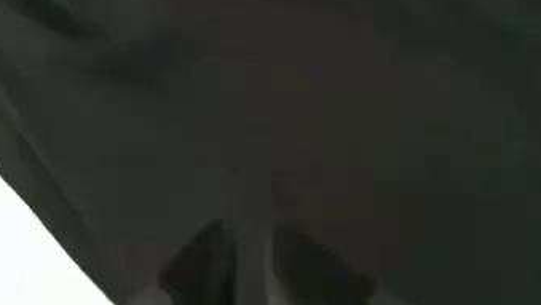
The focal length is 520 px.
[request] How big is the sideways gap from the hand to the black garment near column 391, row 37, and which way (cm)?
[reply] 6.2 centimeters right
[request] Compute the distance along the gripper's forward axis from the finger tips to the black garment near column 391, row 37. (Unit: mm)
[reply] approx. 97 millimeters
